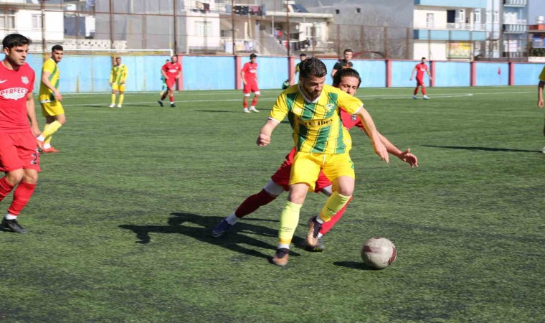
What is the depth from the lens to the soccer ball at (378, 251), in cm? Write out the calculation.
Opposite edges: (360, 253), (396, 253)
Physical size across the line of sight ≈ 26.5 cm
Apparent size = 396 − 360 = 36 px
Focal length ≈ 750 px
Distance = focal length × physical size / apparent size = 750 × 26.5 / 36 = 552.1 cm
